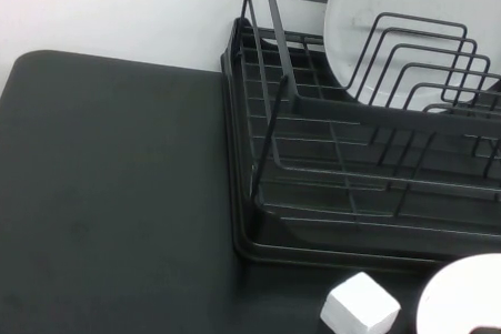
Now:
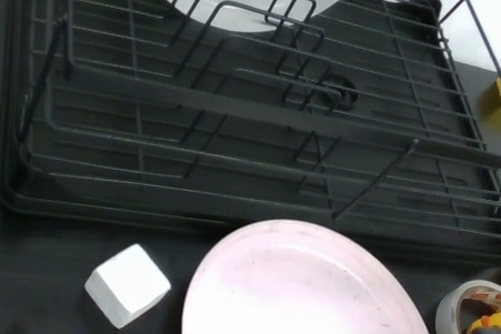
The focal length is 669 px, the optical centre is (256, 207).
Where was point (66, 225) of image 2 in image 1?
[295, 269]
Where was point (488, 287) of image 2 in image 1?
out of view
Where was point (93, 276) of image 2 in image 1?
[328, 301]
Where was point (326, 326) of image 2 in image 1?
out of view
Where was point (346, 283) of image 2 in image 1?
out of view
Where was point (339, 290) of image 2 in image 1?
out of view
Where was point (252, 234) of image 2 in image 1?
[468, 266]
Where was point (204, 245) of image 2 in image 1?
[421, 282]
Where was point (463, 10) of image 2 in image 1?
out of view
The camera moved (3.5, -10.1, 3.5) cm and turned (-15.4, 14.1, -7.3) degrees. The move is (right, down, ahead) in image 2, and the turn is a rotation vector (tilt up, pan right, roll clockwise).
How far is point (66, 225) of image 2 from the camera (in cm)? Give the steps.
Match in image 1: (295, 269)
Lens distortion: small
With the camera's turn undone = (295, 269) rotated by (15.4, -14.1, 7.3) degrees = (131, 81)
Disparity in y = 81 − 225 = -144 px
Pixels from centre = 81 − 207 = -126 px
Depth = (focal length × move down − pixels from centre × move ahead) ÷ disparity = (669 × (-10.1) − (-126) × 3.5) ÷ (-144) = (-6756.9 − (-441)) ÷ (-144) = -6315.9 ÷ (-144) = 43.9 cm
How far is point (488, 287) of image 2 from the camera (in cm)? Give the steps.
Match in image 1: out of view, so can't triangulate
Depth by eye ≈ 55.1 cm
